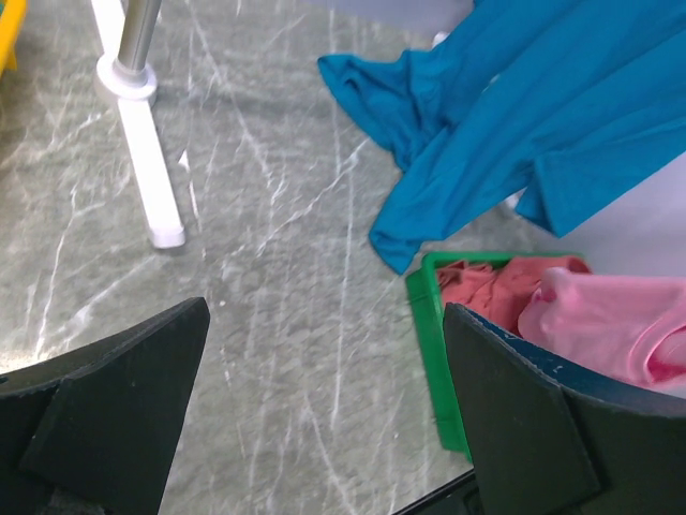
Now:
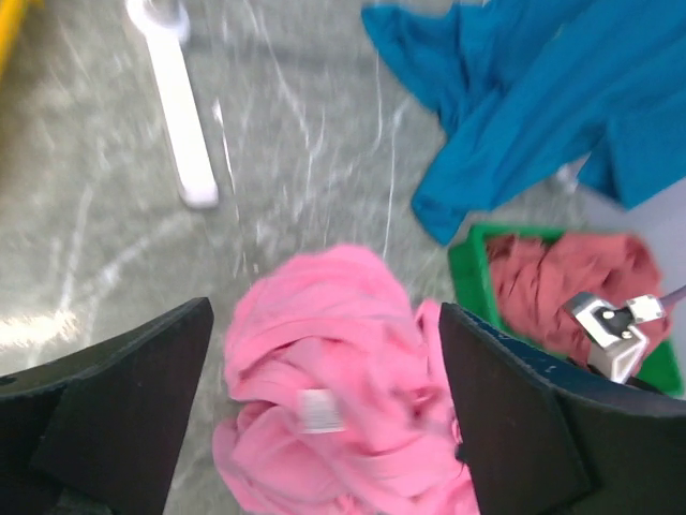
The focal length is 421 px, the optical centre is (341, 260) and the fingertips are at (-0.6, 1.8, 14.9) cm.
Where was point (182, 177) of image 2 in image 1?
[150, 220]
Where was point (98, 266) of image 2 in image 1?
[71, 308]
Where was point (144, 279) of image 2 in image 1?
[115, 318]
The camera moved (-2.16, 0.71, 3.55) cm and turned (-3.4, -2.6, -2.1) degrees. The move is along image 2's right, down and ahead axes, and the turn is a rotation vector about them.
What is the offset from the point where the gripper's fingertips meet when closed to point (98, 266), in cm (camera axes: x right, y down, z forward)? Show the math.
In image 1: (71, 308)
Lens distortion: small
Corrected for the turn = (71, 308) rotated by (3.4, 2.6, 2.1) degrees = (97, 273)
Parallax in y = 273 - 266 = 7 px, too small to triangulate
Depth ≈ 33.2 cm
Right of the camera ≈ -19.4 cm
Down from the camera ≈ 0.5 cm
From the fingertips = (right, down, depth) - fingertips = (-19.4, 0.5, 33.2) - (-0.6, 1.8, 14.9) = (-18.8, -1.3, 18.3) cm
Between the fingers? no
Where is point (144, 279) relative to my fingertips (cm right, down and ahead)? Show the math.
In image 1: (115, 318)
Lens distortion: small
Corrected for the turn = (115, 318) rotated by (3.4, 2.6, 2.1) degrees = (139, 284)
Parallax in x = 139 - 144 = -5 px, too small to triangulate
Depth ≈ 34.6 cm
Right of the camera ≈ -16.4 cm
Down from the camera ≈ 1.6 cm
From the fingertips = (right, down, depth) - fingertips = (-16.4, 1.6, 34.6) - (-0.6, 1.8, 14.9) = (-15.8, -0.2, 19.7) cm
Between the fingers? no
